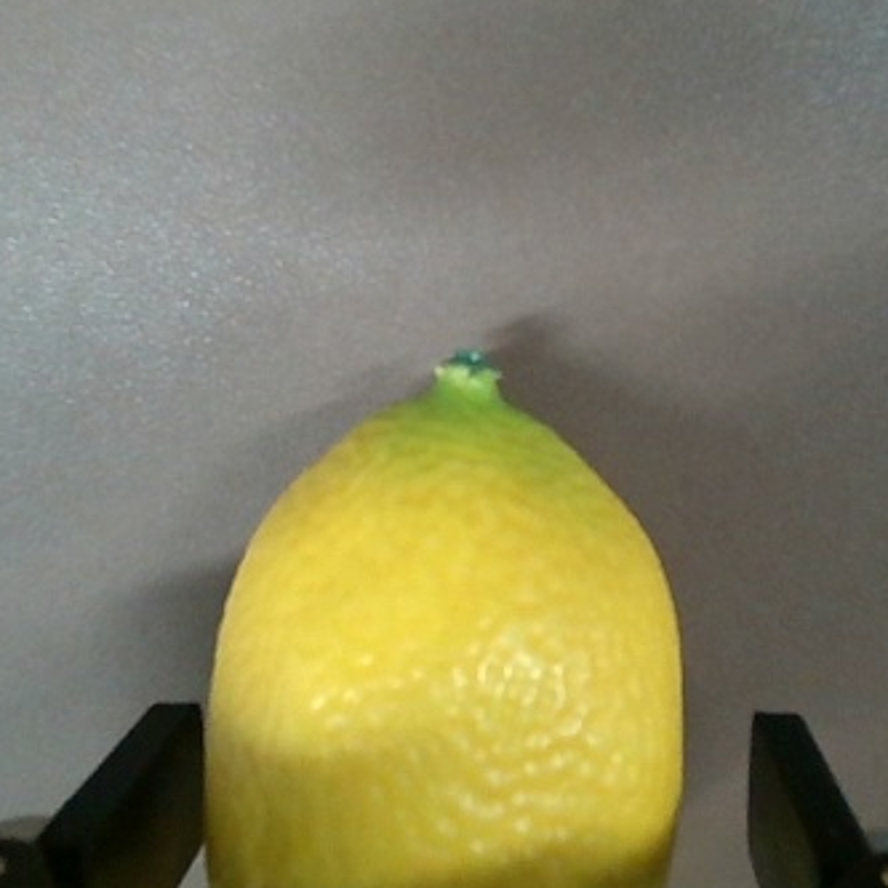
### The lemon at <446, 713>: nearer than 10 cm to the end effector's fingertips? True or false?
True.

